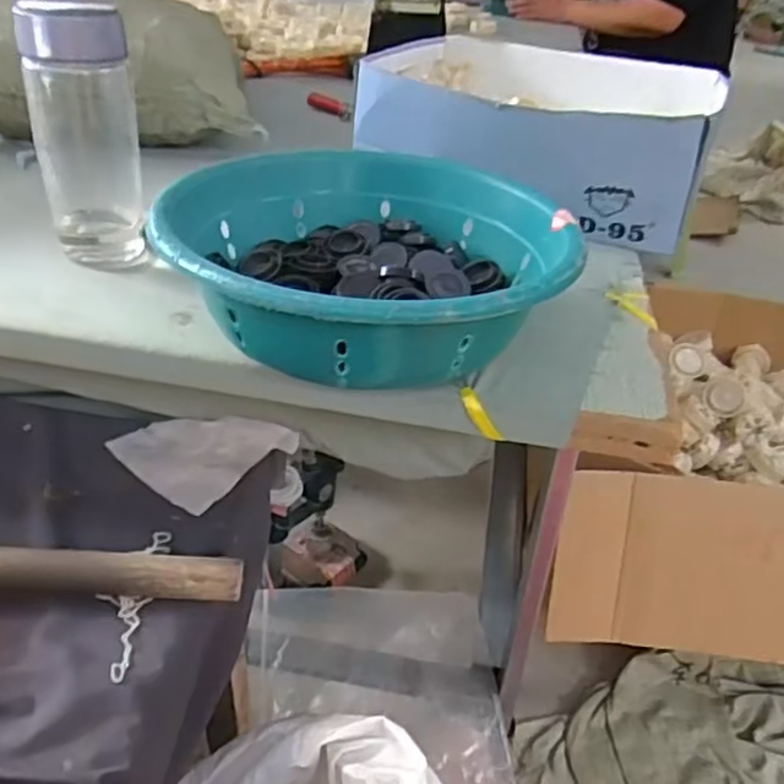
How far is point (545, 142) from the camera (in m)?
0.701
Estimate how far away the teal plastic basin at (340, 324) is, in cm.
47.3
